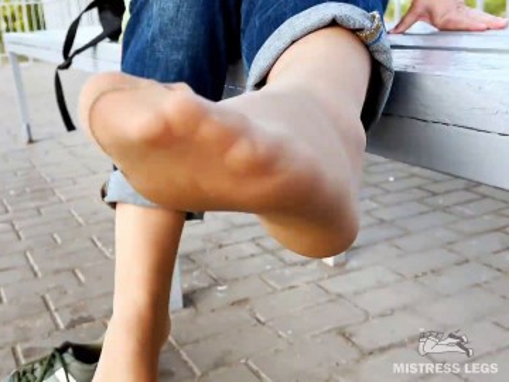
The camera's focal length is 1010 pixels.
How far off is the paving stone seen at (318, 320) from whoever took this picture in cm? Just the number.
182
